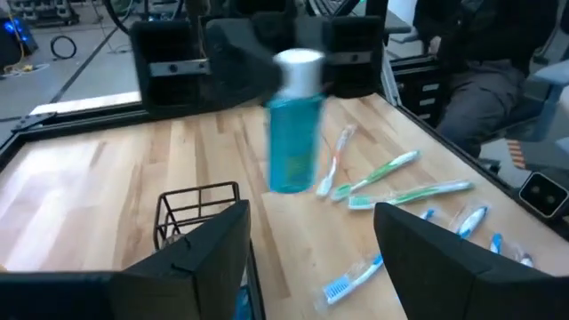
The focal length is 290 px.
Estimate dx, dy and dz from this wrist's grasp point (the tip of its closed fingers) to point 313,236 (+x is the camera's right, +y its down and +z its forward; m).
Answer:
(0.023, 0.074, 0.253)

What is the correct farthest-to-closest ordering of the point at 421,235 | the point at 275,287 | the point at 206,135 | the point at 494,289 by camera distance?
the point at 206,135, the point at 275,287, the point at 421,235, the point at 494,289

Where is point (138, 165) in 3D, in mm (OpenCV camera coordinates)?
(-255, 4, 490)

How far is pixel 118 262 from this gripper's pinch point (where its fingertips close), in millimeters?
320

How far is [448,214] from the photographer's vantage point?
373 mm

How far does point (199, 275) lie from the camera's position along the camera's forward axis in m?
0.06

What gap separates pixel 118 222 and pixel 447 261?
417mm

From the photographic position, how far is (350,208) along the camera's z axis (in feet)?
1.30

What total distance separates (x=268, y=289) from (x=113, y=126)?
480mm

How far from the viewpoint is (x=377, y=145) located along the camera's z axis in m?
0.52

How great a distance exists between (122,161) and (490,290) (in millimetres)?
554

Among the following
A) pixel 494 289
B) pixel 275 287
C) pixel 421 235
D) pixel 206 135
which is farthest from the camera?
pixel 206 135

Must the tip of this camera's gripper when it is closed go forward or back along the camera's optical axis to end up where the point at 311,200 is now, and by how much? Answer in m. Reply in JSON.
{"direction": "forward", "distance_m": 0.304}

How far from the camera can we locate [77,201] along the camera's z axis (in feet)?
1.37

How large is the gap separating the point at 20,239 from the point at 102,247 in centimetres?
11.3

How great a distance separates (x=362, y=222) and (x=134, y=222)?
30.3 cm

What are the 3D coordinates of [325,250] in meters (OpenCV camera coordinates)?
(0.047, 0.105, 0.346)

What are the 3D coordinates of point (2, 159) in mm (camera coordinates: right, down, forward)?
(-486, -6, 486)

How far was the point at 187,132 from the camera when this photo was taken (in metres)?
0.58

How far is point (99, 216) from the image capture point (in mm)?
394

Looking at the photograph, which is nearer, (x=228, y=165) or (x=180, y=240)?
(x=180, y=240)

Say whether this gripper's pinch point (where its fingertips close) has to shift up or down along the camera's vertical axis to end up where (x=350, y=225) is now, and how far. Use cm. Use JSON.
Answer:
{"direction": "down", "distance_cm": 6.2}

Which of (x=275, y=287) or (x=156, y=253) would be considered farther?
(x=275, y=287)

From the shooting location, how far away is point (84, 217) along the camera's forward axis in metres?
0.39

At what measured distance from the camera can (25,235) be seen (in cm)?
36.9

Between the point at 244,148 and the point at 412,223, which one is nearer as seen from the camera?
the point at 412,223

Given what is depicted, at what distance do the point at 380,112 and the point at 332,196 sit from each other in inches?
11.69
